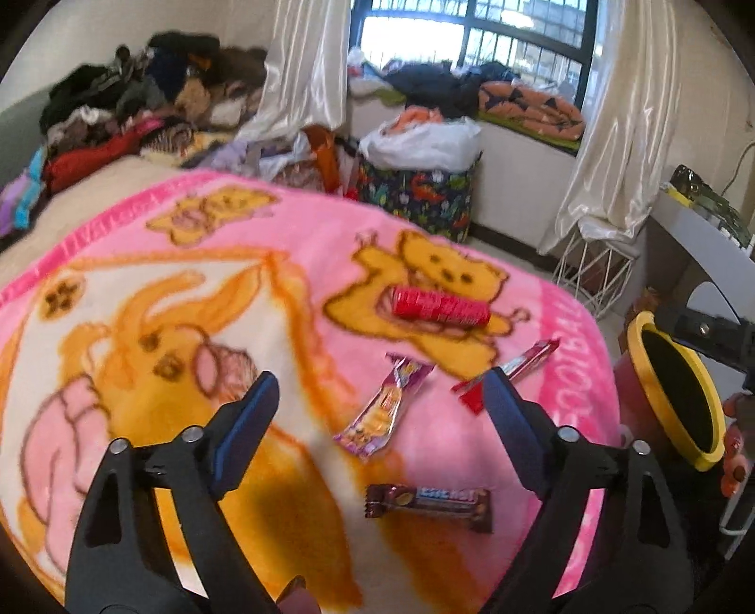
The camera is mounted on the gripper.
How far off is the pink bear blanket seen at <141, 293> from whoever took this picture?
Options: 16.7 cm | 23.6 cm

23.6 cm

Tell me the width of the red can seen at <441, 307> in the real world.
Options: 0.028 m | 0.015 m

0.028 m

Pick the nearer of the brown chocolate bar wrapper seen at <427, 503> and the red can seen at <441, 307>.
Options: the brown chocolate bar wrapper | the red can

the brown chocolate bar wrapper

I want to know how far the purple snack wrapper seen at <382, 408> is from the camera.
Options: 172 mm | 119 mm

172 mm

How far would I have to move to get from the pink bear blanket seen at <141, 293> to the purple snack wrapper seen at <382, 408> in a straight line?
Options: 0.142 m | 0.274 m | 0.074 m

0.274 m

